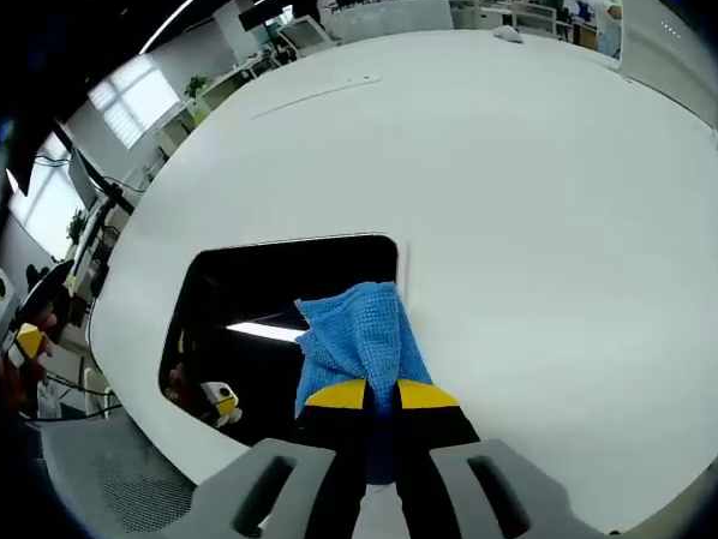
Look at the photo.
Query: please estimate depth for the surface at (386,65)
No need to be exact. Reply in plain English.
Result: The range from the camera to the surface at (386,65) is 40 centimetres.
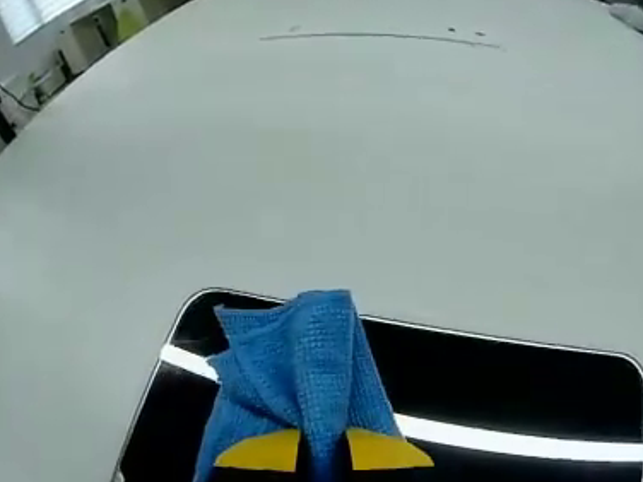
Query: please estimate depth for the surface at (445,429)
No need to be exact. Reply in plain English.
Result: The range from the camera to the surface at (445,429) is 12 centimetres.
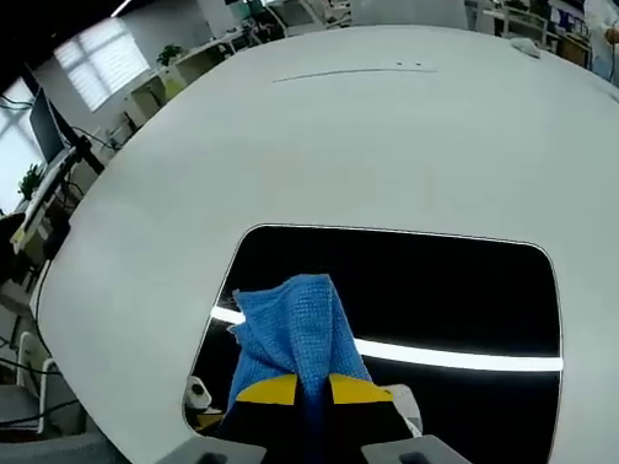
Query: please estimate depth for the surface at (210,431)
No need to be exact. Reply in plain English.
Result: The range from the camera to the surface at (210,431) is 11 centimetres.
